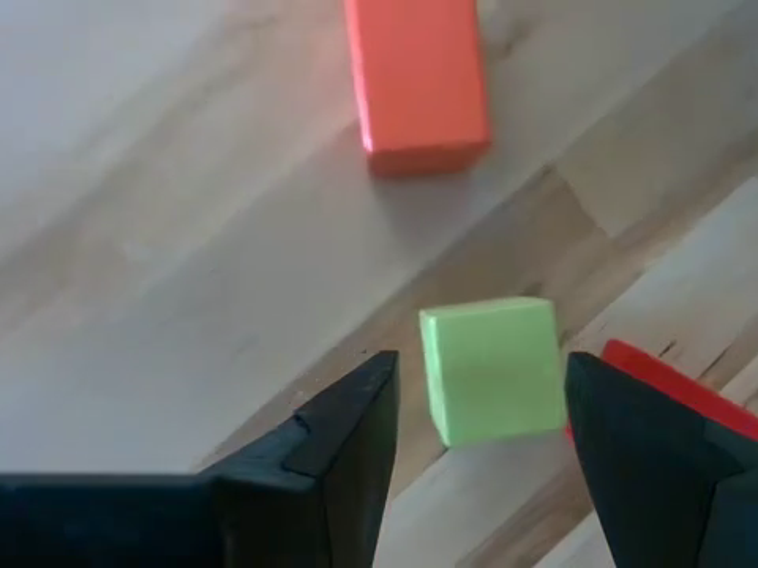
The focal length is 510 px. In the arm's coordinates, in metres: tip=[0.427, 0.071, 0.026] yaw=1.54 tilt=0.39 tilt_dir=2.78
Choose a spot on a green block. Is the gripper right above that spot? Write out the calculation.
Green block: at (490, 366)
Going straight down, the gripper lands at: (488, 374)
Error right in the picture ≈ 0.001 m
Error up in the picture ≈ 0.002 m
Picture right, in the arm's axes = (cos(yaw), sin(yaw)) = (cos(1.54), sin(1.54)) = (0.031, 1.000)
Picture up, in the arm's axes = (-sin(yaw), cos(yaw)) = (-1.000, 0.031)
Move = error right * picture right + error up * picture up = 0.001 * (0.031, 1.000) + 0.002 * (-1.000, 0.031) = (-0.002, 0.001) m
Goal = tip + move = (0.427, 0.071) + (-0.002, 0.001) = (0.425, 0.072) m
Distance to move = sqrt((-0.002)^2 + 0.001^2) = 0.002 m
Lined up (within 0.02 m)? 0.002 < 0.02, so yes
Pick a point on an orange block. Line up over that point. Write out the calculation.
Orange block: at (414, 79)
Going straight down, the gripper lands at: (488, 374)
Error right in the picture ≈ -0.017 m
Error up in the picture ≈ 0.065 m
Picture right, in the arm's axes = (cos(yaw), sin(yaw)) = (cos(1.54), sin(1.54)) = (0.031, 1.000)
Picture up, in the arm's axes = (-sin(yaw), cos(yaw)) = (-1.000, 0.031)
Move = error right * picture right + error up * picture up = -0.017 * (0.031, 1.000) + 0.065 * (-1.000, 0.031) = (-0.066, -0.015) m
Goal = tip + move = (0.427, 0.071) + (-0.066, -0.015) = (0.361, 0.056) m
Distance to move = sqrt((-0.066)^2 + (-0.015)^2) = 0.068 m
Lined up before the move (within 0.02 m)? 0.068 >= 0.02, so no
